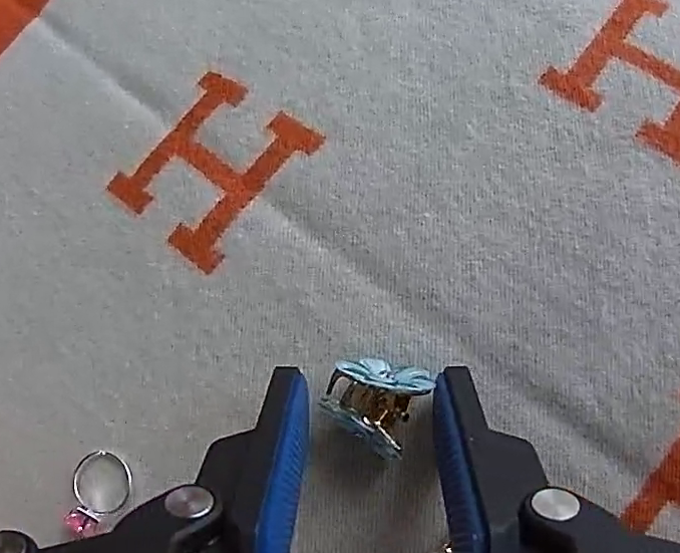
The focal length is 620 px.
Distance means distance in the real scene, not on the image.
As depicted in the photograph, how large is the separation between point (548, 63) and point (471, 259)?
5.6cm

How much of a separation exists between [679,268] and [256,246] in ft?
0.328

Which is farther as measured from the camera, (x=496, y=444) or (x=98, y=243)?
(x=98, y=243)

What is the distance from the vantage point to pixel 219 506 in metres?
0.082

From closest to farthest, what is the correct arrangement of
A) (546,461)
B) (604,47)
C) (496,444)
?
(496,444), (546,461), (604,47)

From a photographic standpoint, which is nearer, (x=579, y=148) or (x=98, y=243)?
(x=579, y=148)

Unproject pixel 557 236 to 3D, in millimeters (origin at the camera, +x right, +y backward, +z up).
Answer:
(49, -133, 9)

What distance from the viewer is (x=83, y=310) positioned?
15.5 centimetres

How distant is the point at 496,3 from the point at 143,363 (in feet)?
0.435

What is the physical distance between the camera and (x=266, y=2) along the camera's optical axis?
0.169 metres

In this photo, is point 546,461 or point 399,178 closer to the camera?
point 546,461

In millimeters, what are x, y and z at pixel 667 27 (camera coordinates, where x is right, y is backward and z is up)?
(88, -140, 66)

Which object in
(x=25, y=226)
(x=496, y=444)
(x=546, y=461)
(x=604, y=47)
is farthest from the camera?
(x=25, y=226)

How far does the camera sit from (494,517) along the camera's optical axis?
0.261 feet

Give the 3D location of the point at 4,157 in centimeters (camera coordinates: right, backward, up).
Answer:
(-11.0, -17.8, 3.7)

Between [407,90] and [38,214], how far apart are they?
112mm

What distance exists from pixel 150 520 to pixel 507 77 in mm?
128

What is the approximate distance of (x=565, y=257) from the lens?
5.19 inches

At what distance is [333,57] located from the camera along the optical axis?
15.9 cm

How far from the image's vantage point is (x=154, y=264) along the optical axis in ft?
0.506

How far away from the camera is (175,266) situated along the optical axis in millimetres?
153

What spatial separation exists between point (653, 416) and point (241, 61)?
0.458 ft

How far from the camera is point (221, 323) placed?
146 mm
